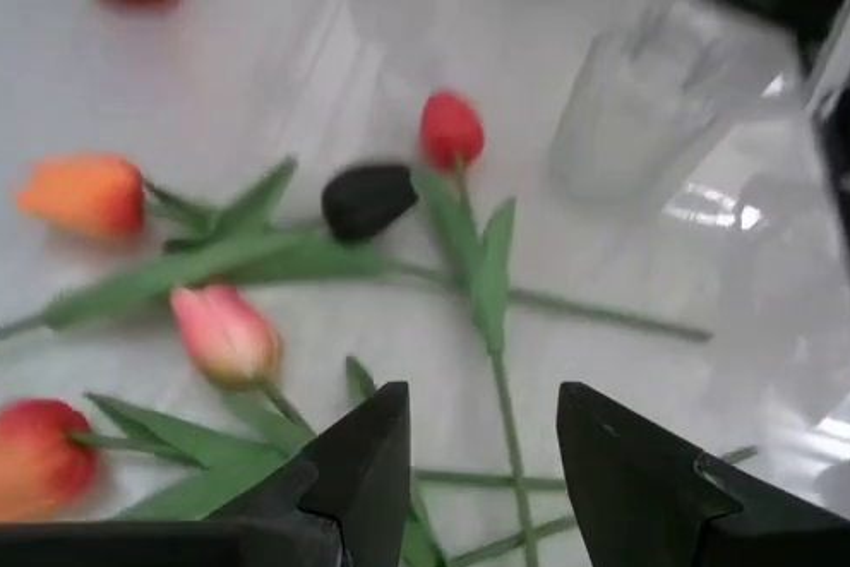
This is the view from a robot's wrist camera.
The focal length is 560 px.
Question: With x increasing to the right across the image, is the x-coordinate of the black tulip near (369, 196) less than that of the pink tulip near (228, 334)?
Answer: No

Question: Is the strip of image to the left of the pink tulip near (228, 334) wider than the strip to its right?
Answer: No

Question: If you read the image row by row starting at the bottom edge, which of the pink tulip near (228, 334) or the black tulip near (369, 196) comes up first?
Answer: The pink tulip

